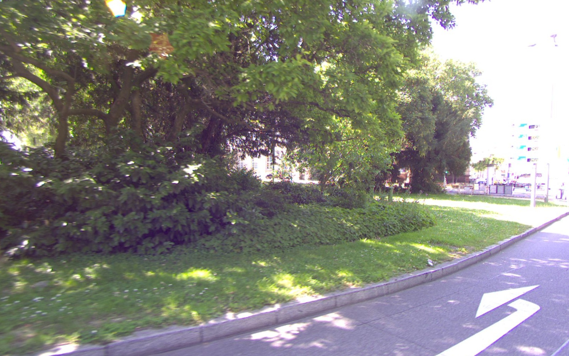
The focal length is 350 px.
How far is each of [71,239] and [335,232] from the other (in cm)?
475

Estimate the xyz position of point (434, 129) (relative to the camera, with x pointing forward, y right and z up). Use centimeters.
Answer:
(2912, 1237, 387)

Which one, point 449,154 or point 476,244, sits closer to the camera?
point 476,244

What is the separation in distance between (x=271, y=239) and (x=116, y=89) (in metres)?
6.37

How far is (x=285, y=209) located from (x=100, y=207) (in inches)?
178

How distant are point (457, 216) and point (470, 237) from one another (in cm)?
410

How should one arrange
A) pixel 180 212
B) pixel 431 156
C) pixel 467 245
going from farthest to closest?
1. pixel 431 156
2. pixel 467 245
3. pixel 180 212

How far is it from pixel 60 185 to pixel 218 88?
2.60 meters

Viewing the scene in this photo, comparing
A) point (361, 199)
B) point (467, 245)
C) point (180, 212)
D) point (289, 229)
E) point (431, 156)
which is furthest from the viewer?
point (431, 156)

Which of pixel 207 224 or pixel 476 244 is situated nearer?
pixel 207 224

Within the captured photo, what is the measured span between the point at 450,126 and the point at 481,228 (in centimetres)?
2120

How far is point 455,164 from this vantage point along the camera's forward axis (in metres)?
27.6

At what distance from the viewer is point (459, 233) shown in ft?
28.6

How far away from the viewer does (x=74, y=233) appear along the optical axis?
16.8 feet

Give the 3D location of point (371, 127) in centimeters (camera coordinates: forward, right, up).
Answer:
(773, 191, 107)

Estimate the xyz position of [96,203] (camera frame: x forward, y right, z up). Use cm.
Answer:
(536, -295, -39)

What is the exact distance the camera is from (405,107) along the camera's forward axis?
23.1 m

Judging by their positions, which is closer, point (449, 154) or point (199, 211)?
point (199, 211)

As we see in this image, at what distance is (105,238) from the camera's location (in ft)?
17.3

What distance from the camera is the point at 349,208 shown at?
356 inches

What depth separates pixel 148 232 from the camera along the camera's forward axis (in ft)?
19.4

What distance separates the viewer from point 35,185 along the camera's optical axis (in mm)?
5111

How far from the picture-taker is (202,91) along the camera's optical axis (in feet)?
16.8
